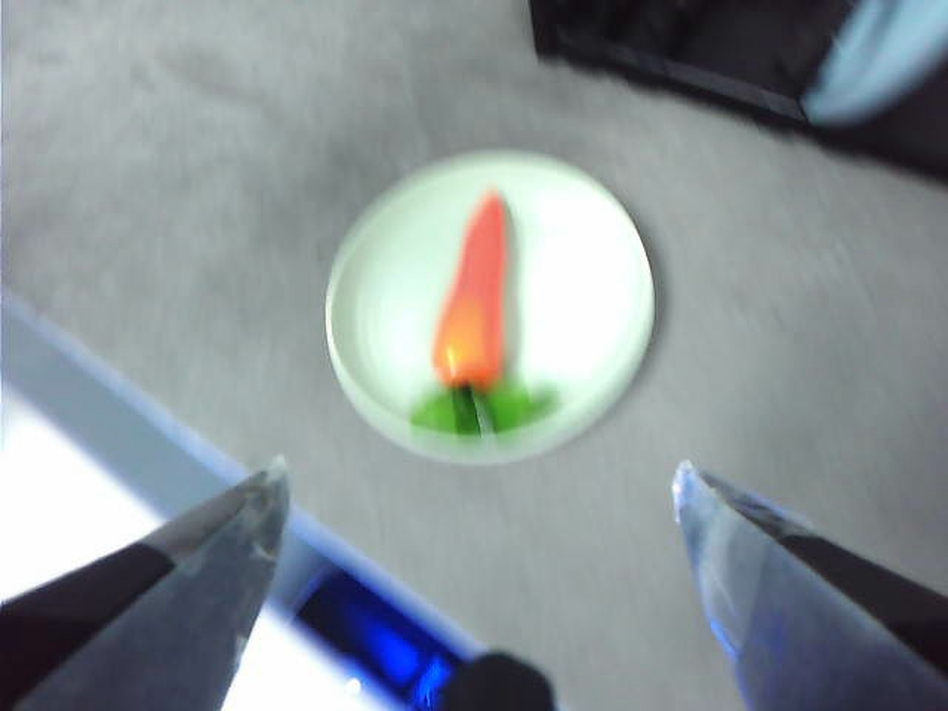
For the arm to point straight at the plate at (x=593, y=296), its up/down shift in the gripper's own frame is 4.4cm down.
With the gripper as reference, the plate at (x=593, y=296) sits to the right.
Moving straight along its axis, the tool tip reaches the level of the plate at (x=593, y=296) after 27.9cm.
